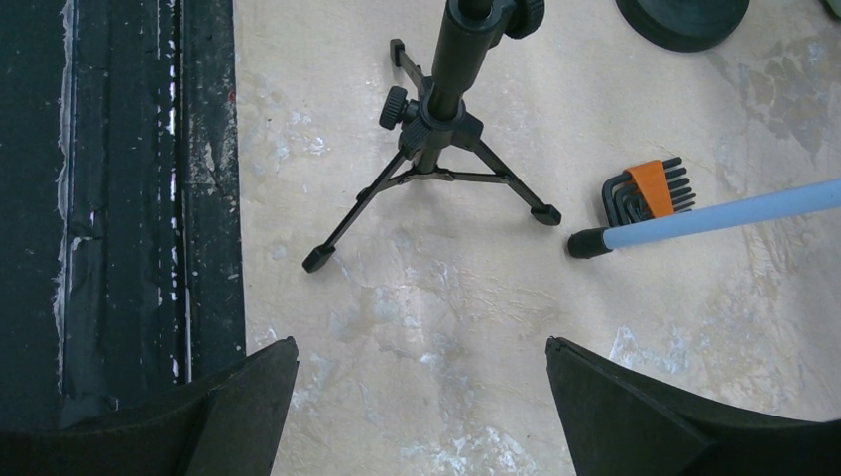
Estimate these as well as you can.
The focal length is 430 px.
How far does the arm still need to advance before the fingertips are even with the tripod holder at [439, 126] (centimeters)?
10.0 cm.
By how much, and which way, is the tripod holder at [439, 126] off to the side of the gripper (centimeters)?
Right by 0.9 cm.
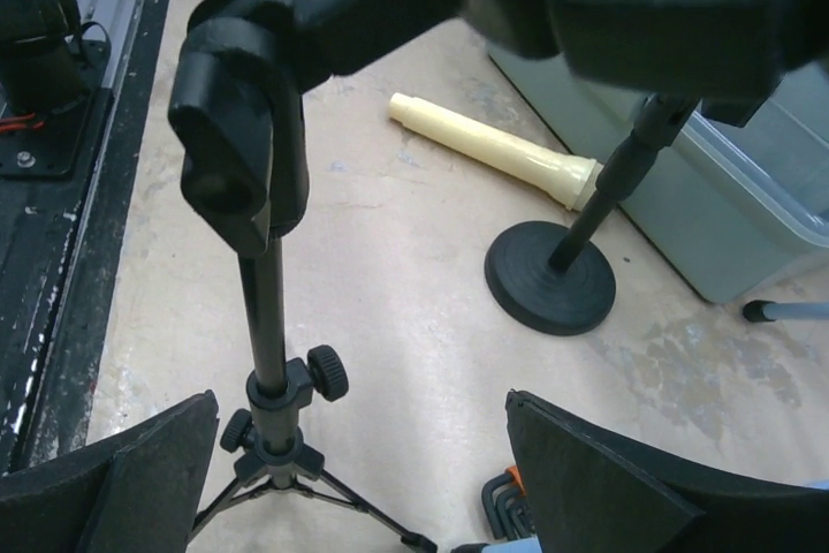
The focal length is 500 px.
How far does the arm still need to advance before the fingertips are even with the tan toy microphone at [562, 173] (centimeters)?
31.5 cm.
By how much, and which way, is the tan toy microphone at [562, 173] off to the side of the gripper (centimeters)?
Right by 18.2 cm.
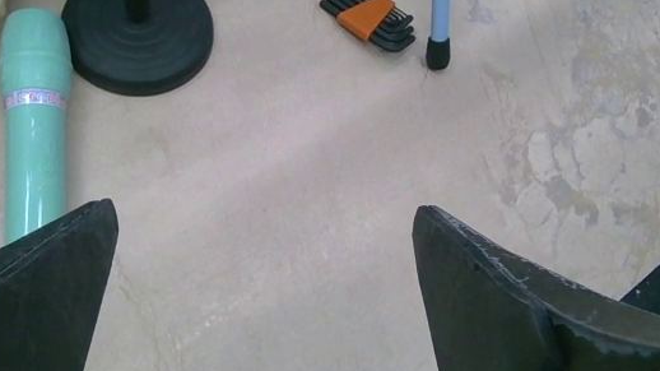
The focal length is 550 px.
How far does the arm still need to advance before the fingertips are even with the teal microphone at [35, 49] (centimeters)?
18.2 cm.
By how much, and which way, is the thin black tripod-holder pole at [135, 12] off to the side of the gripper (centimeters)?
Left by 10.1 cm.
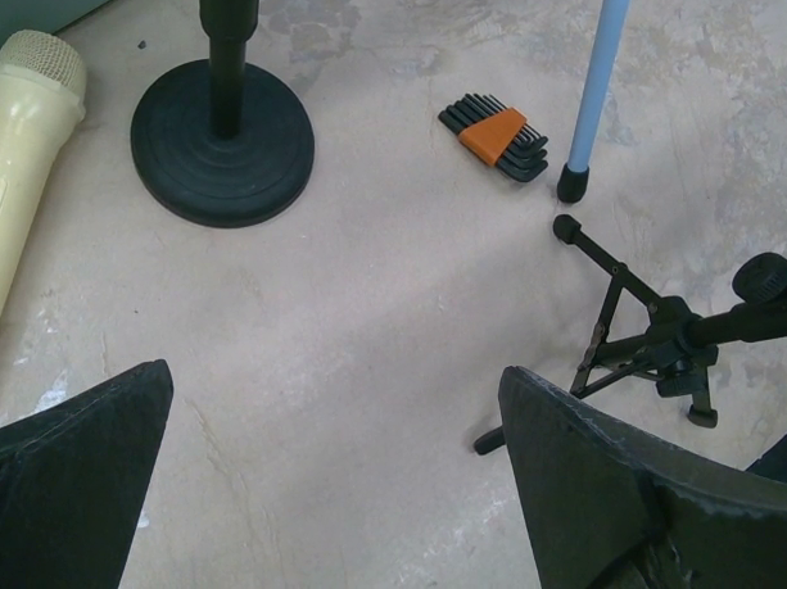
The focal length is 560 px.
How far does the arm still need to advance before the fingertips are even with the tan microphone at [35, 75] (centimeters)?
18.7 cm.
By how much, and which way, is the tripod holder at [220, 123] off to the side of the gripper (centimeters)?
Left by 7.3 cm.
